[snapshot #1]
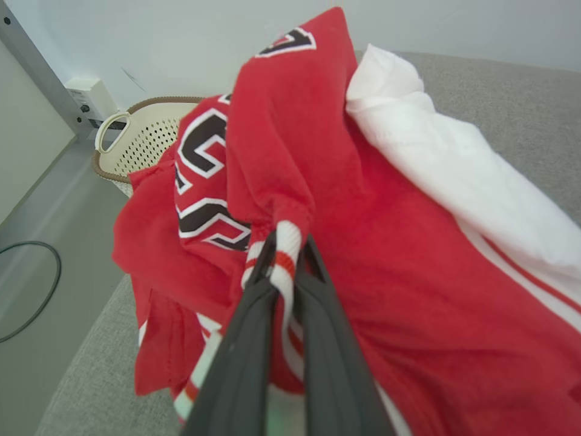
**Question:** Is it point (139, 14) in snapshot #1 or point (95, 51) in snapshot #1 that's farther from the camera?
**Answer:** point (95, 51) in snapshot #1

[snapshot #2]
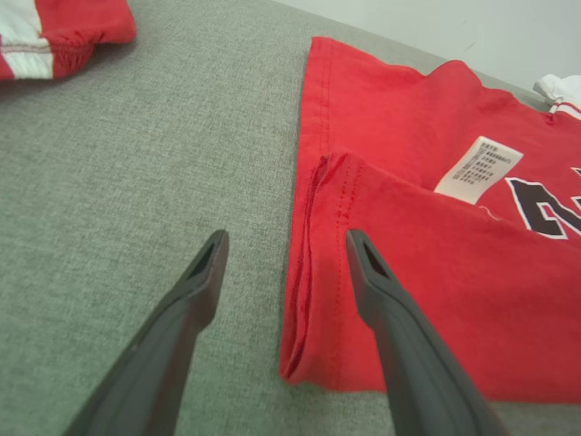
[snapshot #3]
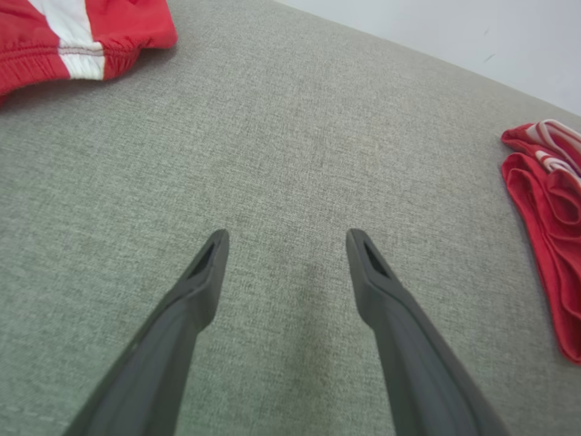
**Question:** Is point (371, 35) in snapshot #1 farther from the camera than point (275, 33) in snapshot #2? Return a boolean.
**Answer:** True

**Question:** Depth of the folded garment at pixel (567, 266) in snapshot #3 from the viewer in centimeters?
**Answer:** 15.7

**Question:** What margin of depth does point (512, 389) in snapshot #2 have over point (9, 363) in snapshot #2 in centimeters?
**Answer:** 3.1

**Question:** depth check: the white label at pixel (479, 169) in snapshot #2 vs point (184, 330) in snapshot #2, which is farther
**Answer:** white label at pixel (479, 169) in snapshot #2

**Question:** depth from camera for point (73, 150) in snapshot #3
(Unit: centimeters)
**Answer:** 13.2

